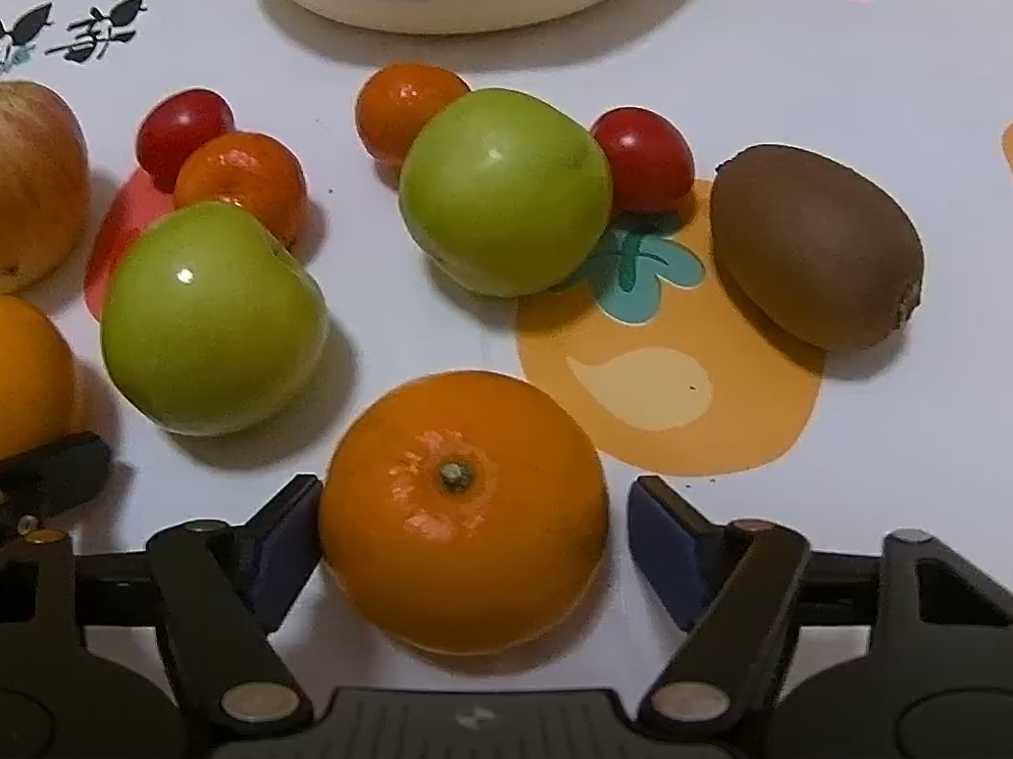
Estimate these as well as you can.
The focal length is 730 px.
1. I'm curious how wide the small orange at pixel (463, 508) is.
50mm
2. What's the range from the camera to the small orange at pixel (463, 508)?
112mm
